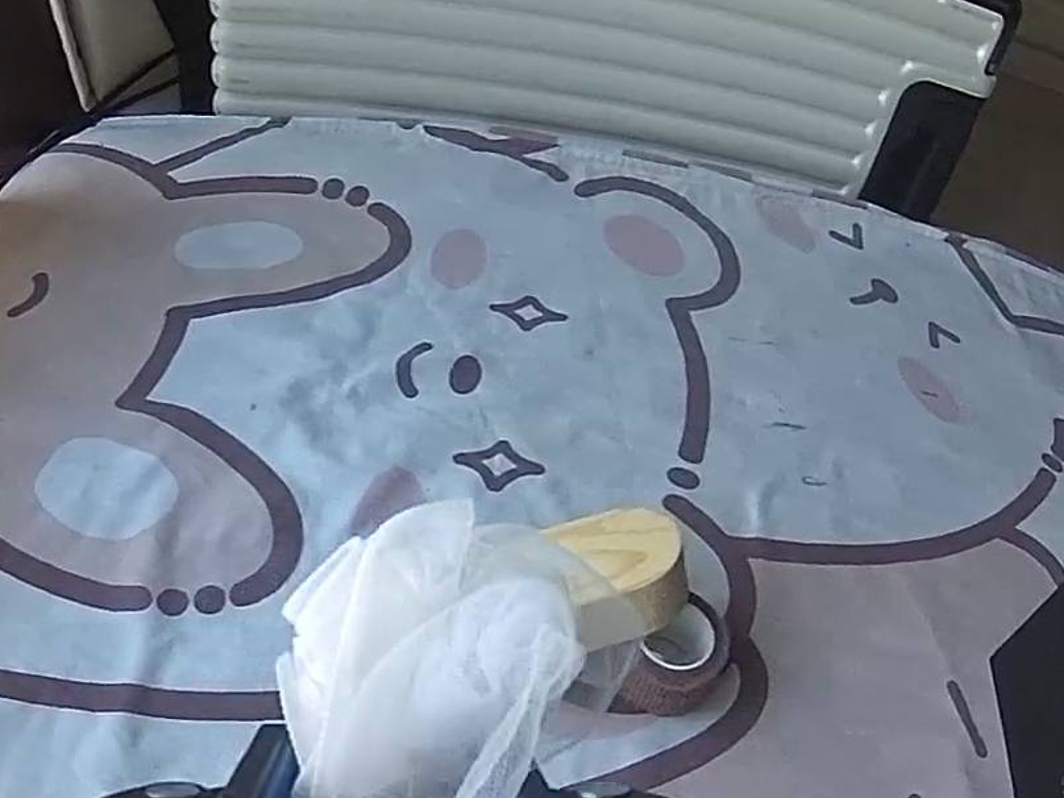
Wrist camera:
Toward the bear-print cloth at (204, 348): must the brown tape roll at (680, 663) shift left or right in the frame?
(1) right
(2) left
(2) left

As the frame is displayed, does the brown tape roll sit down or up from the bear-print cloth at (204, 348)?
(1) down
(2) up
(1) down

